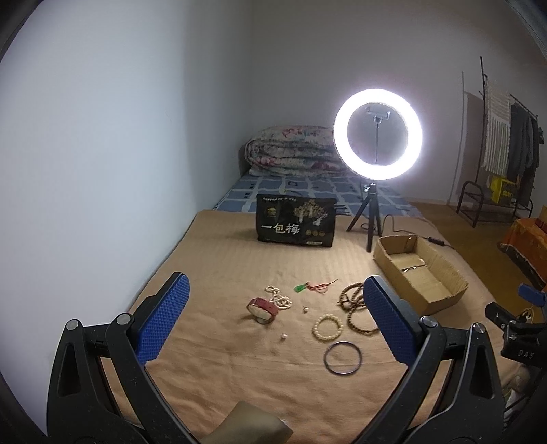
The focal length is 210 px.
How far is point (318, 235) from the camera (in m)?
0.609
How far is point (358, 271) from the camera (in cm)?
50.9
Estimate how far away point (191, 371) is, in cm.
26.7
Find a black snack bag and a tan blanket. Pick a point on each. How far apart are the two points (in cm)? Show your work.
Black snack bag: pixel (285, 219), depth ≈ 61.8 cm
Tan blanket: pixel (217, 359), depth ≈ 29.6 cm
Difference in the image plane ≈ 27.6 cm
Depth difference = 61.8 − 29.6 = 32.2 cm
Straight-line distance = √(difference in the image plane² + depth difference²) = √(27.6² + 32.2²) = 42.4 cm
